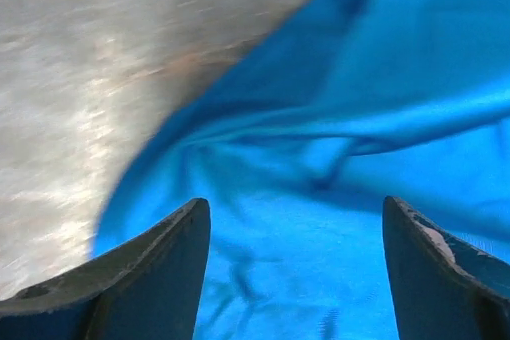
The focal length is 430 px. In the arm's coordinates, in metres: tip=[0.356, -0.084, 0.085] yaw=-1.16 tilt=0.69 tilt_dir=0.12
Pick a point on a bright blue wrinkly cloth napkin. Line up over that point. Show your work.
Bright blue wrinkly cloth napkin: at (482, 85)
Where the gripper would land: (262, 161)
Offset right in the picture ≈ 0.109 m
Offset up in the picture ≈ 0.037 m
Picture right, in the arm's axes = (cos(yaw), sin(yaw)) = (cos(-1.16), sin(-1.16)) = (0.399, -0.917)
Picture up, in the arm's axes = (-sin(yaw), cos(yaw)) = (0.917, 0.399)
Move = offset right × picture right + offset up × picture up = 0.109 × (0.399, -0.917) + 0.037 × (0.917, 0.399) = (0.077, -0.085) m
New position = tip + move = (0.356, -0.084) + (0.077, -0.085) = (0.433, -0.169) m
Distance to move = √(0.077² + (-0.085)²) = 0.115 m
Lined up to begin with (within 0.02 m)? 0.115 ≥ 0.02, so no
